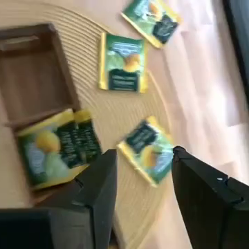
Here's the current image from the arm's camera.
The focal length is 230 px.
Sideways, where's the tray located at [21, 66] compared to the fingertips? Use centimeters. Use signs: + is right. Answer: -13.2
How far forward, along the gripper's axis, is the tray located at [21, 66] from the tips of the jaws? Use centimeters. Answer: 16.6
